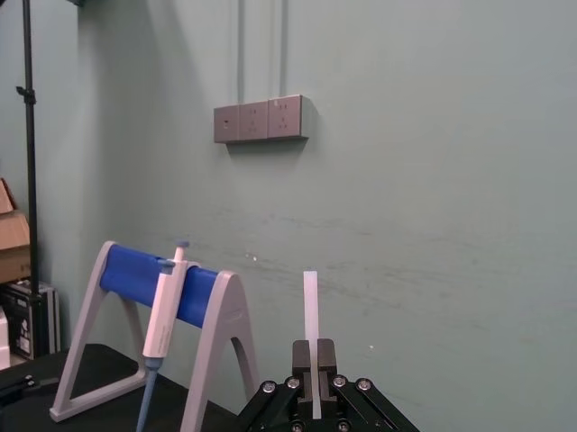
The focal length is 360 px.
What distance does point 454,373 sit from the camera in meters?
0.63

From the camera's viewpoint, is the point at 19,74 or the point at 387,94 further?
the point at 19,74

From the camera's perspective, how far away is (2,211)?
1.48m

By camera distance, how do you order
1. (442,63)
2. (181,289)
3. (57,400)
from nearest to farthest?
1. (181,289)
2. (57,400)
3. (442,63)

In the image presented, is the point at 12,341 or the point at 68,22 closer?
the point at 68,22

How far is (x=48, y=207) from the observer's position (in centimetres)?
153.8

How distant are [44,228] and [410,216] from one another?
1605mm

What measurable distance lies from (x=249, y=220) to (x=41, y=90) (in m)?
1.29

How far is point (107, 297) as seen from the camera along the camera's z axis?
4.361 feet

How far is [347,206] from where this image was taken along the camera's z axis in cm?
73.2

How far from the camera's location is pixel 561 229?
1.750 feet

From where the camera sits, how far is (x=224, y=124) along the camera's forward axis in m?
0.86

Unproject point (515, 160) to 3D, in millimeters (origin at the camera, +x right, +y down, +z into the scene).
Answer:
(356, -98, 562)

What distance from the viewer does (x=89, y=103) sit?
129.0 cm

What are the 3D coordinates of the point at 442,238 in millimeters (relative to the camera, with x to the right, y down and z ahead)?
(268, 31, 631)

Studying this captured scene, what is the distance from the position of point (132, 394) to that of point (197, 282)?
328 mm

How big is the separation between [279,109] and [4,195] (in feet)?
4.60

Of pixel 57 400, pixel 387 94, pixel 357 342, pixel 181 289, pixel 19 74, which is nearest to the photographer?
pixel 181 289

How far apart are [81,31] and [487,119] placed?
1413mm

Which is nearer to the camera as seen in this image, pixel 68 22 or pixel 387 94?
pixel 387 94

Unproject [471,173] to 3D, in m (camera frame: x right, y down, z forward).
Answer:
(0.305, -0.082, 0.598)

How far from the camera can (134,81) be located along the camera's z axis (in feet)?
3.68

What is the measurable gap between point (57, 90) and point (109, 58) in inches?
15.76
